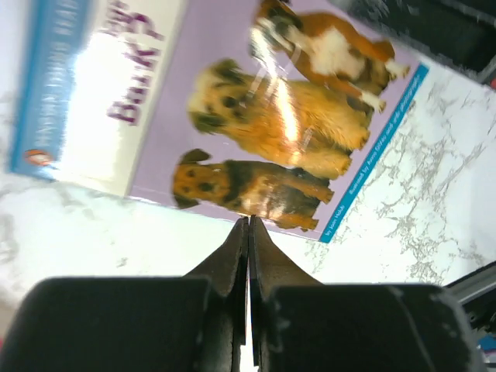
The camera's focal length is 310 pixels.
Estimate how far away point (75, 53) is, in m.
0.160
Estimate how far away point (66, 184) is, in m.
0.184
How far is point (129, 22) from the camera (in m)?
0.161
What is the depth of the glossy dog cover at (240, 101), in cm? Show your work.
Actual size ≈ 23.8 cm
Opposite edges: (26, 54), (392, 136)
Size in pixels = √((392 − 26)² + (136 − 54)²) = 375 px
Depth = focal length × actual size / size in pixels = 310 × 23.8 / 375 = 19.7 cm
